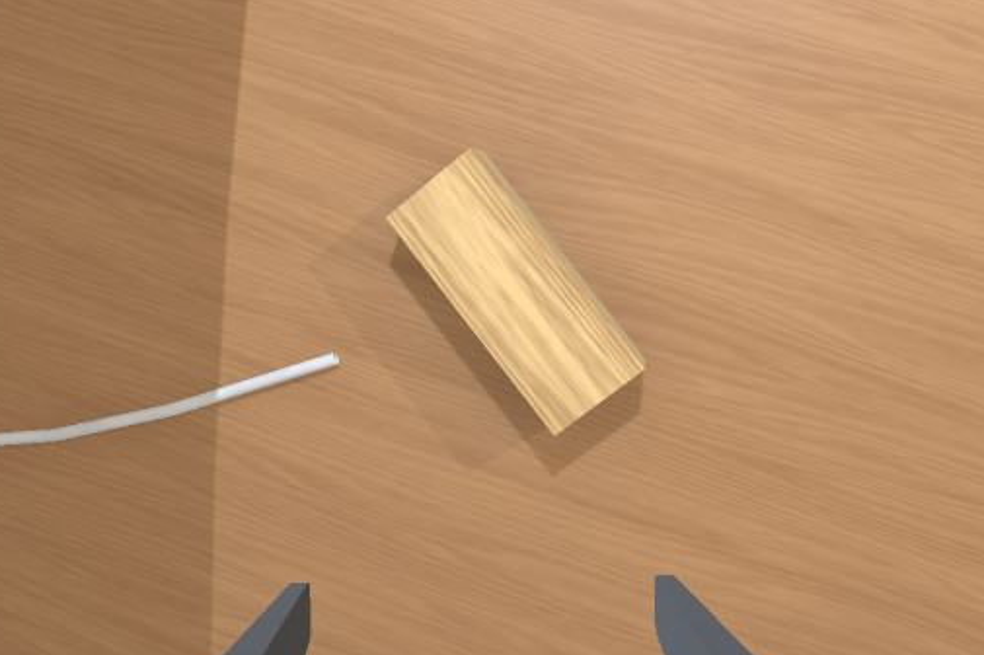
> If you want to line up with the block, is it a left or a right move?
Should be right.
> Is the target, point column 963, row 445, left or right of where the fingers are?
My answer: right.
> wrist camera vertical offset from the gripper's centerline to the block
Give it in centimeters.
3.2 centimeters up in the wrist view.
